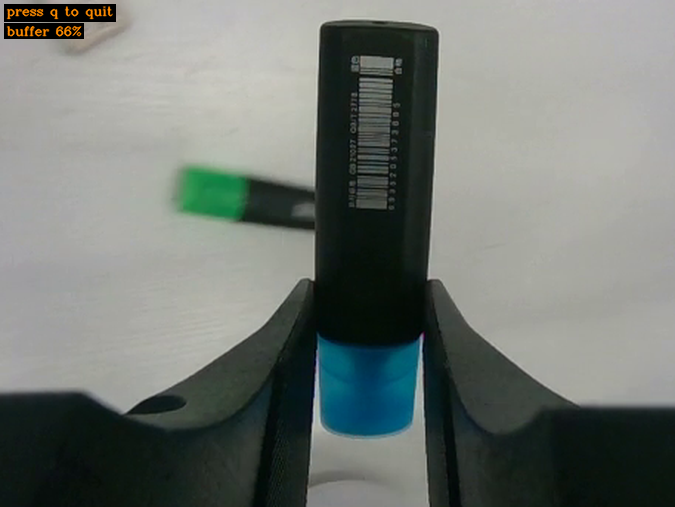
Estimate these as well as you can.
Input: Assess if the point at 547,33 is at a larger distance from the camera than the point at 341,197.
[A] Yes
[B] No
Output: [A]
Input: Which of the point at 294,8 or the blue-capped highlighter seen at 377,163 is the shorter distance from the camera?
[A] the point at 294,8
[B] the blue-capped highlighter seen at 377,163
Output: [B]
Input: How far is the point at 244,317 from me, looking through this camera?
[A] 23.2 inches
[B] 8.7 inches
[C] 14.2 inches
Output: [C]
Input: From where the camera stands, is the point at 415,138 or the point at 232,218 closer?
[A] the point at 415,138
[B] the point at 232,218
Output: [A]
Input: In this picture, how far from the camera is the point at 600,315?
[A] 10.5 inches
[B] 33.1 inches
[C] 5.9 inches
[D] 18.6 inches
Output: [D]
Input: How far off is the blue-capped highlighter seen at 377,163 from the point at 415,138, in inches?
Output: 0.4 inches
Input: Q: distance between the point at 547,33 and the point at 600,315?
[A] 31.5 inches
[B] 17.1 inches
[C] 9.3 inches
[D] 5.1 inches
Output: [C]
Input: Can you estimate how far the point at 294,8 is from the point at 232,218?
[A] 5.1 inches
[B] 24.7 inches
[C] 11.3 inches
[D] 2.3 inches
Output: [A]
